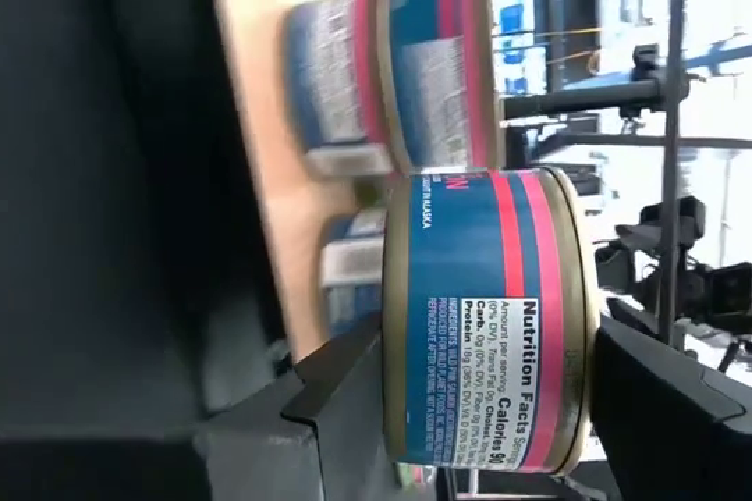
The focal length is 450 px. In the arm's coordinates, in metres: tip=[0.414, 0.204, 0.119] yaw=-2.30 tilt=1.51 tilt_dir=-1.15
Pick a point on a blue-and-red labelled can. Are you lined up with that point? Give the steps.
Blue-and-red labelled can: at (492, 291)
Going straight down, the gripper lands at: (38, 373)
Offset right in the picture ≈ -0.021 m (measured in the arm's xy plane; from this camera angle, the point appears right of the landing spot)
Offset up in the picture ≈ -0.005 m (measured in the arm's xy plane; from this camera angle, the point appears above the landing spot)
Picture right, in the arm's axes = (cos(yaw), sin(yaw)) = (cos(-2.30), sin(-2.30)) = (-0.666, -0.746)
Picture up, in the arm's axes = (-sin(yaw), cos(yaw)) = (0.746, -0.666)
Move = offset right × picture right + offset up × picture up = -0.021 × (-0.666, -0.746) + (-0.005) × (0.746, -0.666) = (0.010, 0.019) m
Goal = tip + move = (0.414, 0.204) + (0.010, 0.019) = (0.424, 0.223) m
Length of the move = √(0.010² + 0.019²) = 0.021 m
Lined up (within 0.02 m)? 0.021 ≥ 0.02, so no
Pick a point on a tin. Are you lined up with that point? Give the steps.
Tin: at (337, 63)
Going straight down, the gripper lands at: (38, 373)
Offset right in the picture ≈ -0.031 m (measured in the arm's xy plane; from this camera angle, the point appears right of the landing spot)
Offset up in the picture ≈ 0.105 m
Picture right, in the arm's axes = (cos(yaw), sin(yaw)) = (cos(-2.30), sin(-2.30)) = (-0.666, -0.746)
Picture up, in the arm's axes = (-sin(yaw), cos(yaw)) = (0.746, -0.666)
Move = offset right × picture right + offset up × picture up = -0.031 × (-0.666, -0.746) + 0.105 × (0.746, -0.666) = (0.099, -0.047) m
Goal = tip + move = (0.414, 0.204) + (0.099, -0.047) = (0.513, 0.157) m
Length of the move = √(0.099² + (-0.047)²) = 0.110 m
Lined up (within 0.02 m)? 0.110 ≥ 0.02, so no
